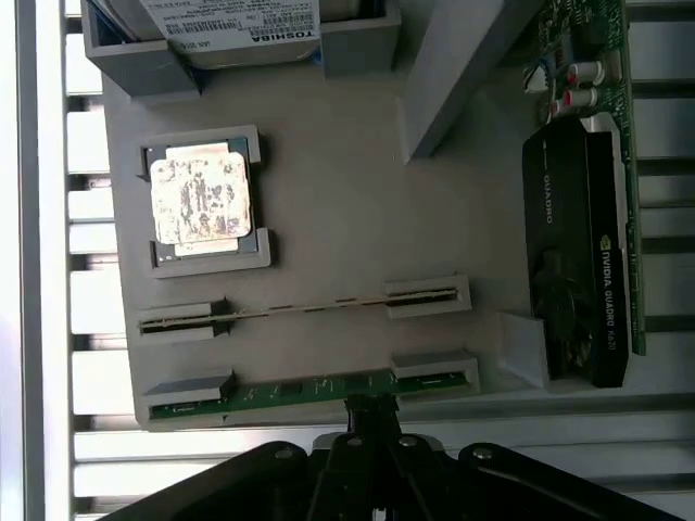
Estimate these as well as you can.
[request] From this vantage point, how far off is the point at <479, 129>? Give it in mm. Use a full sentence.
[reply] The depth of the point at <479, 129> is 207 mm.
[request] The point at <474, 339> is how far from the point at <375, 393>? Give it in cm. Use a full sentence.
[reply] As the crow flies, the point at <375, 393> to the point at <474, 339> is 5.7 cm.
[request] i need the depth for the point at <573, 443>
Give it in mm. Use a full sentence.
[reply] In camera coordinates, the point at <573, 443> has a depth of 210 mm.
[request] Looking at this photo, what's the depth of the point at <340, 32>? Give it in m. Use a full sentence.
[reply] Measured from the camera, the point at <340, 32> is 0.171 m away.
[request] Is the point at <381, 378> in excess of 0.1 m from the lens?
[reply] Yes.
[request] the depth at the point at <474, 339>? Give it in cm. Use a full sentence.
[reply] Seen from the camera, the point at <474, 339> lies at a depth of 20.3 cm.
